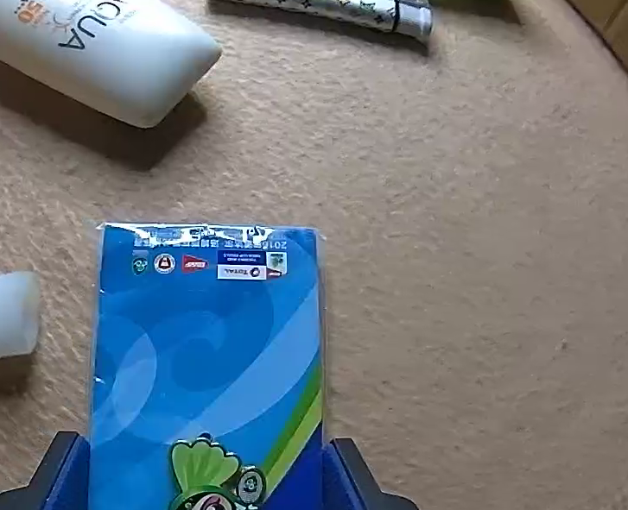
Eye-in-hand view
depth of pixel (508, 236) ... 6.5 inches
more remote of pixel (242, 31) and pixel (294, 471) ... pixel (242, 31)
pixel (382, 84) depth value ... 7.0 inches
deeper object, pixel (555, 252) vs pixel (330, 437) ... pixel (555, 252)
